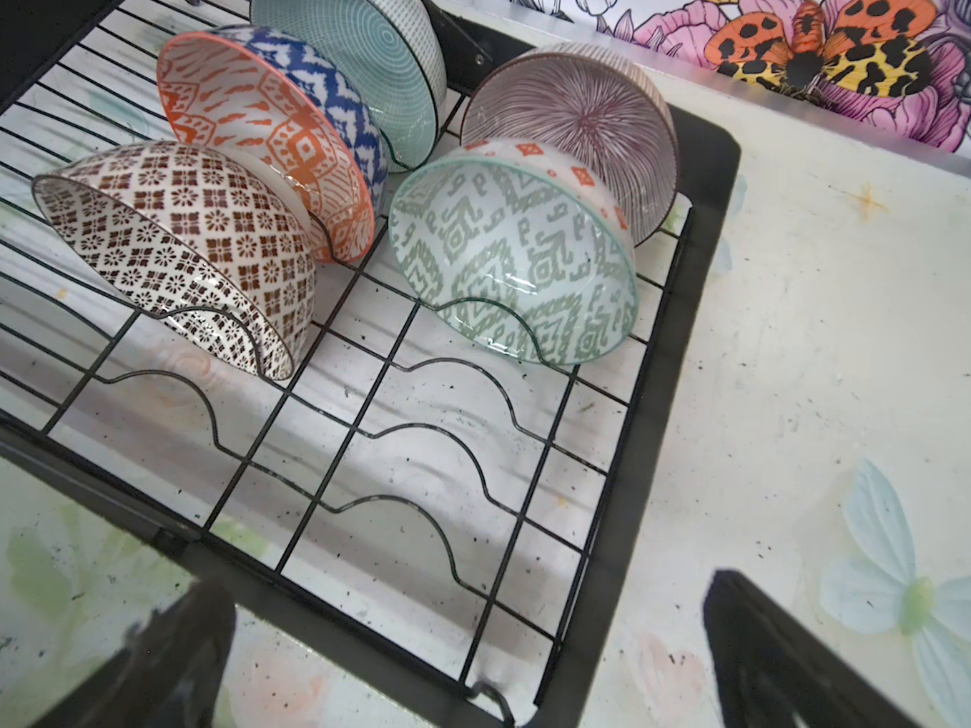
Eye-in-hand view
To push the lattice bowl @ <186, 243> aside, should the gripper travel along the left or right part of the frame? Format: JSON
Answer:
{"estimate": "left"}
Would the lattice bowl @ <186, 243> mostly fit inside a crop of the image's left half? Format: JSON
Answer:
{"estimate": "yes"}
